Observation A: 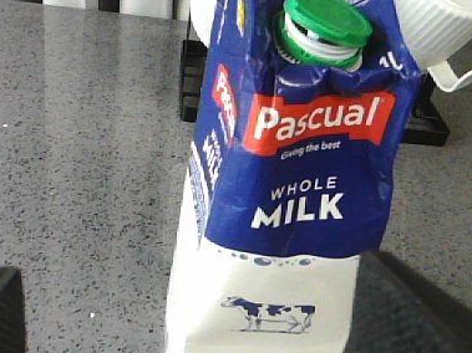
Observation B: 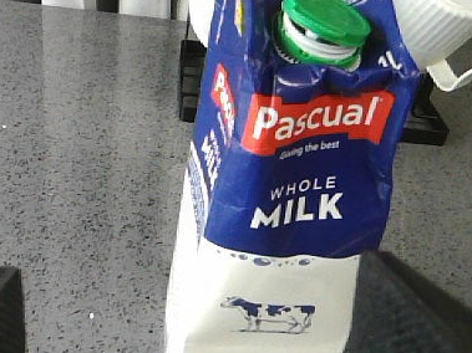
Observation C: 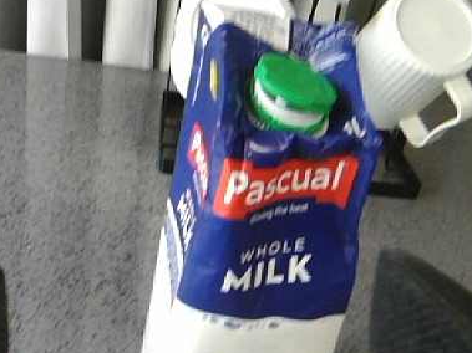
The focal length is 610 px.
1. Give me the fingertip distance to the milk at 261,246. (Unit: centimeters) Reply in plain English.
Right now, the milk at 261,246 is 10.4 centimetres from the gripper tips.
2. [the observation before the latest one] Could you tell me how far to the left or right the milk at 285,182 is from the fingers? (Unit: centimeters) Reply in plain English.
The TCP must translate sideways to align with the milk at 285,182, by 3.0 centimetres right.
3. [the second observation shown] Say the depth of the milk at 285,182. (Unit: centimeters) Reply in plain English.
The camera sees the milk at 285,182 at a depth of 20.8 centimetres.
